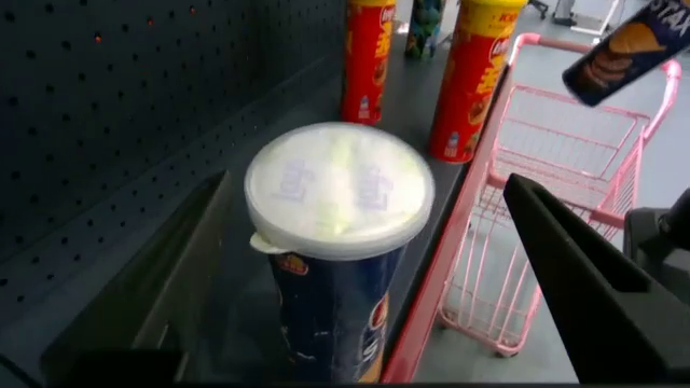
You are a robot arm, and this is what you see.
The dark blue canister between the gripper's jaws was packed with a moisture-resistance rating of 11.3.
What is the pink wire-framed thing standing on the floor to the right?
A shopping cart

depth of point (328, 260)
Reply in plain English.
Looks like 12.2 cm.

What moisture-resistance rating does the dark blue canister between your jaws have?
Its moisture-resistance rating is 11.3.

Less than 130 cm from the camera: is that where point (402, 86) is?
yes

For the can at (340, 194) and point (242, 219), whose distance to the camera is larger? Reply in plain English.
Point (242, 219) lies farther out.

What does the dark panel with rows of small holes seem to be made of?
It seems to be made of painted metal.

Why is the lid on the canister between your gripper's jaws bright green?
It isn't green; it's whitish and translucent.

